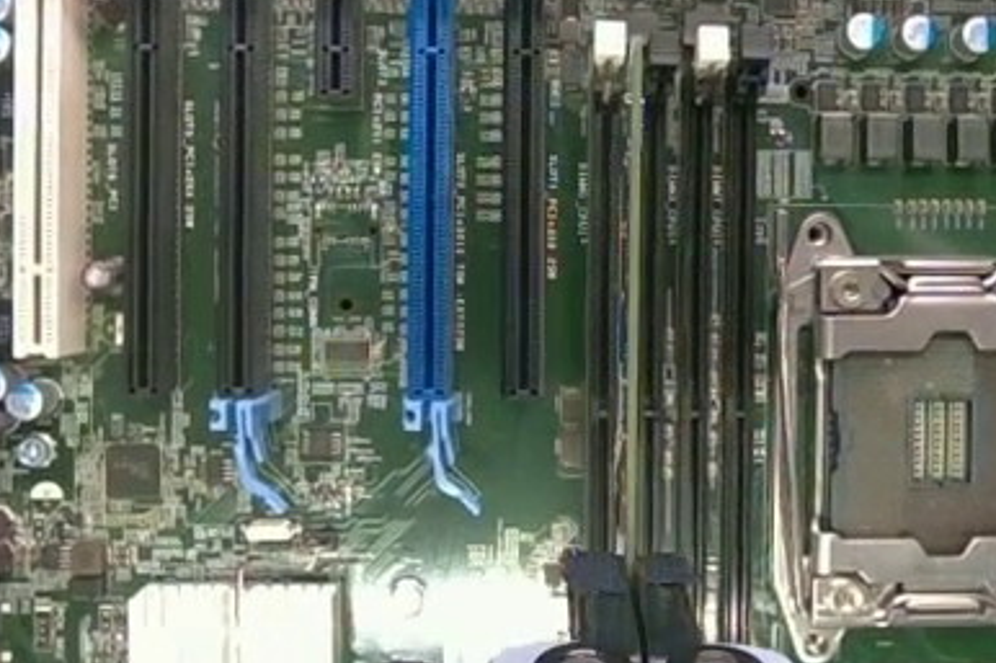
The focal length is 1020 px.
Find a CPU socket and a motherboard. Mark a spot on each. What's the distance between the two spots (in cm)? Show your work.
CPU socket: at (940, 447), depth: about 23.2 cm
Motherboard: at (798, 205), depth: about 23.3 cm
Offset in the image plane: about 6.4 cm
Depth offset = 23.3 - 23.2 = 0.1 cm
Distance = sqrt(offset in the image plane^2 + depth offset^2) = sqrt(6.4^2 + 0.1^2) = 6.4 cm
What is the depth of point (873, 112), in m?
0.23
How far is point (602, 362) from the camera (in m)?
0.23
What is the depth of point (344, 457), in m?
0.23
